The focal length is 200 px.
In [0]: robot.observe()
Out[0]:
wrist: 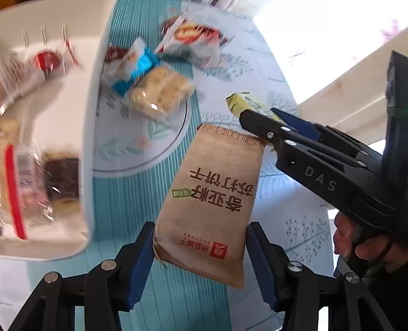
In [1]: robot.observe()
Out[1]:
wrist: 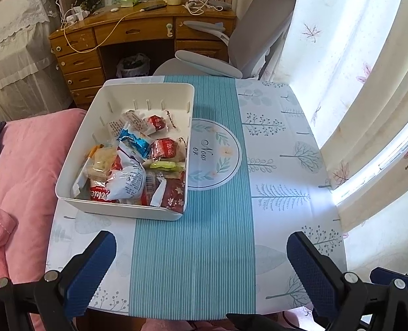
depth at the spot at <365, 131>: 31.2 cm
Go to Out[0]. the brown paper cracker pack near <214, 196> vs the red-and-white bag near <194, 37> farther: The red-and-white bag
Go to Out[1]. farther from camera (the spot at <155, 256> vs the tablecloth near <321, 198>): The tablecloth near <321, 198>
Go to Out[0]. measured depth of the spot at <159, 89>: 24.1 cm
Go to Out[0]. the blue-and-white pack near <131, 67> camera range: 23.2 cm
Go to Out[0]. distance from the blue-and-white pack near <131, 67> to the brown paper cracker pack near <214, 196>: 20.8 cm
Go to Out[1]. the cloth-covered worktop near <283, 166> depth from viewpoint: 46.2 cm
